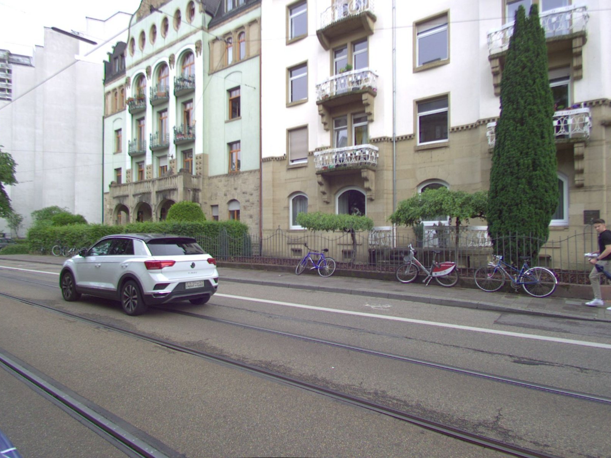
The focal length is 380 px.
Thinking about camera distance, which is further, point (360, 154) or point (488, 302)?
point (360, 154)

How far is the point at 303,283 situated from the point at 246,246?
8209 mm

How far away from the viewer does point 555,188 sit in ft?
33.1

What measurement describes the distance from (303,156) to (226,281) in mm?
15667

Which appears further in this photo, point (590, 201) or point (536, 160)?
point (590, 201)

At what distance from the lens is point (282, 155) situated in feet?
72.3

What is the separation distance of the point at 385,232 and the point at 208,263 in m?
10.1

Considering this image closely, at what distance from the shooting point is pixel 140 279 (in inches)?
259

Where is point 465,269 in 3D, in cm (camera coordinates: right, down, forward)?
(492, 123, 1218)

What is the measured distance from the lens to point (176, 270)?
6078 millimetres

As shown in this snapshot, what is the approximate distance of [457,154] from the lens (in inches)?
650

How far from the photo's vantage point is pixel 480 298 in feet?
30.3

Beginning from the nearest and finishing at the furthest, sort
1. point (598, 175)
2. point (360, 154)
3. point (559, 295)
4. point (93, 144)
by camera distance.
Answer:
point (559, 295) → point (598, 175) → point (360, 154) → point (93, 144)

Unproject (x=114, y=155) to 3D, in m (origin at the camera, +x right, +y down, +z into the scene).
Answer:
(-17.17, -6.43, 33.13)

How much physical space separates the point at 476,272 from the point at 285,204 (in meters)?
12.3

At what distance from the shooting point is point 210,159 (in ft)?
83.6

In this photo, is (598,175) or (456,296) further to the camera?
(598,175)

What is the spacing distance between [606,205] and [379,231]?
7406 mm

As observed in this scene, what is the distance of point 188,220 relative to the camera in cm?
1973

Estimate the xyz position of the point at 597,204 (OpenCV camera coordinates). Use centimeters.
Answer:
(979, -82, 1354)

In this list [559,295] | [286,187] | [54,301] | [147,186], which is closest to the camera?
[54,301]

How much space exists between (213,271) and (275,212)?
52.3 ft

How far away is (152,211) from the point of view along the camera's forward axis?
1021 inches
